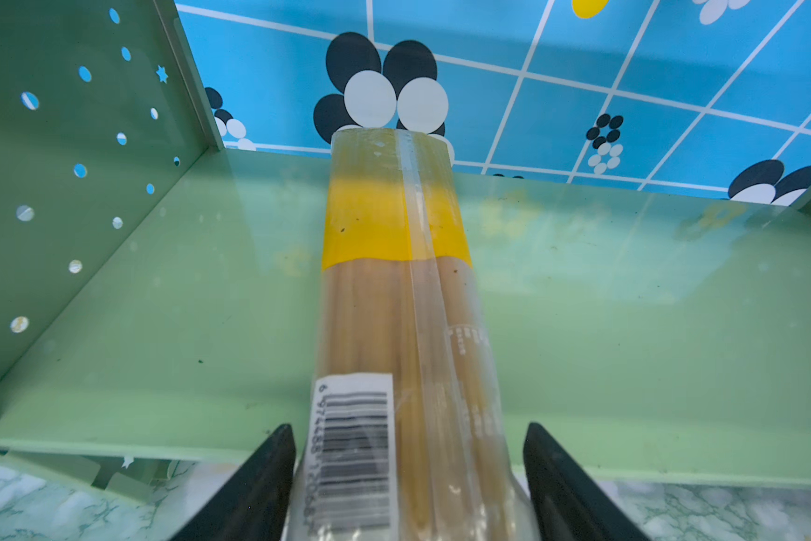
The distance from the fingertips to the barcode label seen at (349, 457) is 0.7 inches.
